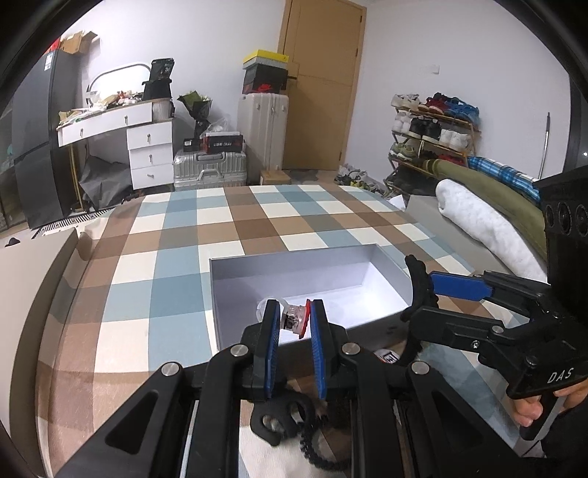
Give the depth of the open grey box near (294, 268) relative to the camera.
roughly 0.2 m

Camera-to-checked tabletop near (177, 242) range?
roughly 0.3 m

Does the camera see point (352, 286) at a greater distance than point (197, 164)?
no

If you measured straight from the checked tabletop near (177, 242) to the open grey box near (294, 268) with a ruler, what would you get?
roughly 0.2 m

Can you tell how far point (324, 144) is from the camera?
roughly 2.2 m

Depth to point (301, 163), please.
roughly 2.2 m

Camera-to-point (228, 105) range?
roughly 1.6 m

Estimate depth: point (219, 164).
roughly 1.3 m

